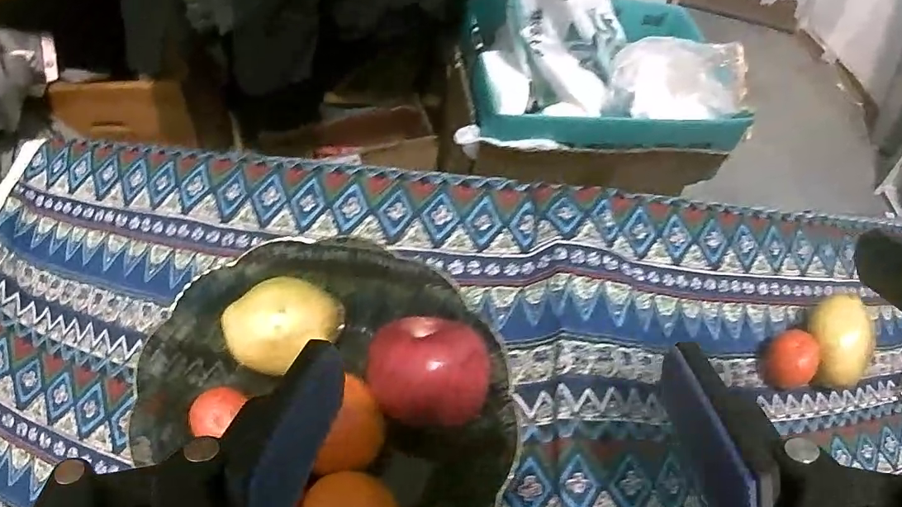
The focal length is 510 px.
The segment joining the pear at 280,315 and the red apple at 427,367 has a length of 9.8 centimetres.
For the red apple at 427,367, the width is 7.1 centimetres.
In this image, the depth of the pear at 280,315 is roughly 28.4 centimetres.
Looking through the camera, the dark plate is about 28.6 centimetres away.
